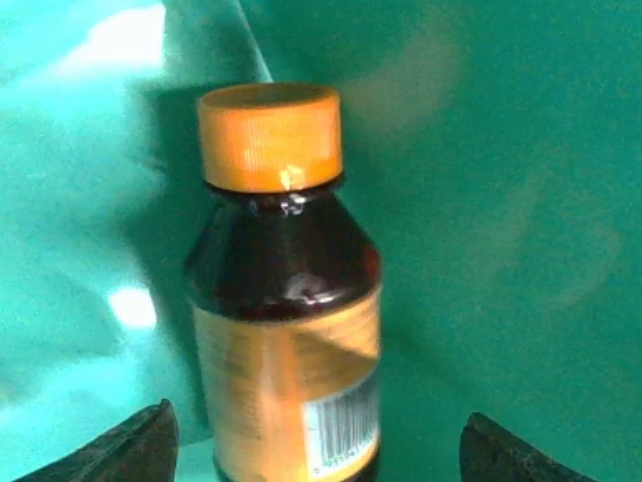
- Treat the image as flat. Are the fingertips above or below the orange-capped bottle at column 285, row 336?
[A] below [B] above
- [A] below
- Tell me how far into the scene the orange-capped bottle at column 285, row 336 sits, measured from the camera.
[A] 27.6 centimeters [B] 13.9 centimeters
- [B] 13.9 centimeters
